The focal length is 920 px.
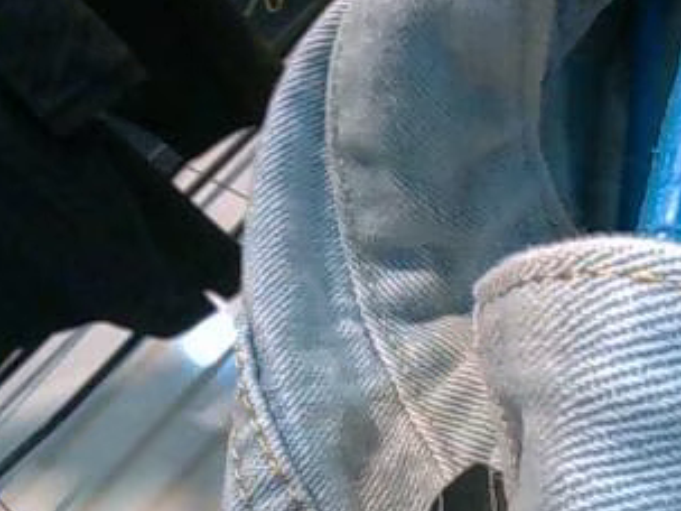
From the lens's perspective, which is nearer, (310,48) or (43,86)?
(310,48)

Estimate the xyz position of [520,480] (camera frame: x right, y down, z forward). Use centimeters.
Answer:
(1.3, 1.7, 6.5)

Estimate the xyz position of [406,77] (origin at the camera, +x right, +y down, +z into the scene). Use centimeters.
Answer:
(0.9, -2.4, 12.9)

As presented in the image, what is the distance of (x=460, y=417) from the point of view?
0.372 ft

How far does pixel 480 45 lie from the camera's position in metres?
0.121

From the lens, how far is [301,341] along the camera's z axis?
12.8 cm

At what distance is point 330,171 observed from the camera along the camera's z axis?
0.139m

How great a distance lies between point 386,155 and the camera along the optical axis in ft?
0.442

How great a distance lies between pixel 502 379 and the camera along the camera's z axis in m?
0.067

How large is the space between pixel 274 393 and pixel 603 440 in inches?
2.71

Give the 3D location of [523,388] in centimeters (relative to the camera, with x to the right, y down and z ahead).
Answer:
(1.3, 1.0, 6.5)

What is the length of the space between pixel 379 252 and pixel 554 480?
0.253 ft

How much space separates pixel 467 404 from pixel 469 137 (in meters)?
0.039

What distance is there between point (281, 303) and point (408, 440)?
0.029 m

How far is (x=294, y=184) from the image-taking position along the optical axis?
139 mm

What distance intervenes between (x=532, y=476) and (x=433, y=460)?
0.050 meters

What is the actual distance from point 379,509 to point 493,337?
0.051 meters

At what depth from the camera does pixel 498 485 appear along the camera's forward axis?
0.090 meters

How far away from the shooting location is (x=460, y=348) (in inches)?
4.71
